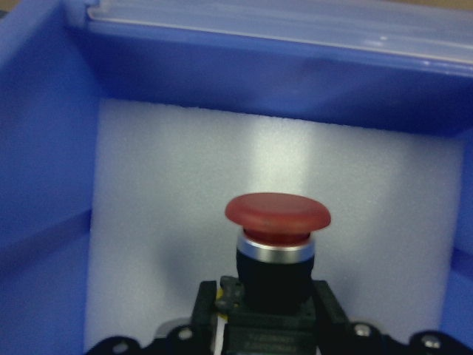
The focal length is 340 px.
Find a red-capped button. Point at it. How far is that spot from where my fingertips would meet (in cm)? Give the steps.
Where the fingertips would meet: pixel (263, 301), depth ≈ 16.0 cm
Red-capped button: pixel (275, 218), depth ≈ 13.7 cm
Forward = object depth - fingertip depth = 13.7 - 16.0 = -2.3 cm
Right of the fingertips ≈ 0.3 cm
Down from the fingertips ≈ -4.1 cm
Distance = √(forward² + right² + down²) = √((-2.3)² + 0.3² + (-4.1)²) = 4.7 cm
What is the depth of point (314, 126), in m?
0.18
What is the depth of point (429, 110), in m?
0.16
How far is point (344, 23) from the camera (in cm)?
13.5
